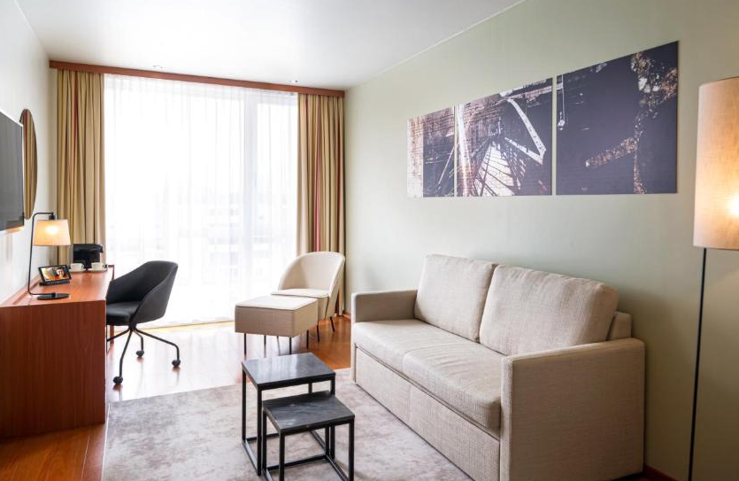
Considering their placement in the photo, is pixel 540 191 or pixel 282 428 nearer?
pixel 282 428

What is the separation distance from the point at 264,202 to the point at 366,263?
138 centimetres

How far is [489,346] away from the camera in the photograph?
131 inches

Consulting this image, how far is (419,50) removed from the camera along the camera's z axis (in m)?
4.72

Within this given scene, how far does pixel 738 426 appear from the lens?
234 centimetres

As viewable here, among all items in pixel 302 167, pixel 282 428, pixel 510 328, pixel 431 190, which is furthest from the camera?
pixel 302 167

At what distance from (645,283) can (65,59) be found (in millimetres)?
5299

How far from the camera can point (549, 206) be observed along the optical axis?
3339 millimetres

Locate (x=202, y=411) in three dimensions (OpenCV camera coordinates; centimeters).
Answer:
(-108, 110, 361)

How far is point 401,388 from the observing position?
3354 mm

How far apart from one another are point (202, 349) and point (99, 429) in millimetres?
1721

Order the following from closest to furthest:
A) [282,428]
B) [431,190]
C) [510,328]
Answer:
[282,428] < [510,328] < [431,190]

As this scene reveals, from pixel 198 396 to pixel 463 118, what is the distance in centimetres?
280

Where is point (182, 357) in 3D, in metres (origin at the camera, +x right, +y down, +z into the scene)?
(-1.61, 1.01, 4.81)

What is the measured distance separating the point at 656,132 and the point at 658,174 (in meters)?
0.21

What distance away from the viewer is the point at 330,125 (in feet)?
21.2

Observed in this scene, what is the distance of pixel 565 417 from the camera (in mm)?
2523

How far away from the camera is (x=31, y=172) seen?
4.19 meters

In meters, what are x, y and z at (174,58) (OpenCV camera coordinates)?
(-1.81, -1.70, 5.07)

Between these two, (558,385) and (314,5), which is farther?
(314,5)

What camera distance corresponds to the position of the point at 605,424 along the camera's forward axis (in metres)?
2.63

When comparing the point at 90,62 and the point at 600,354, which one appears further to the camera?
the point at 90,62

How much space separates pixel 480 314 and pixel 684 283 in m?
1.26
